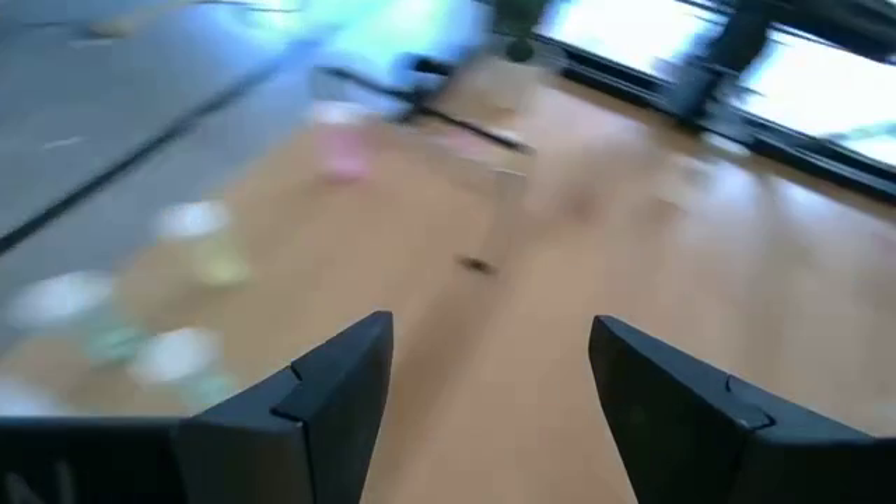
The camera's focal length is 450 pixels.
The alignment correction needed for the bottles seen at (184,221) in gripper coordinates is 18.1 cm to the left and 2.2 cm down.
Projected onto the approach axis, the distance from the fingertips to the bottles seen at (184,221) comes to 17.9 cm.
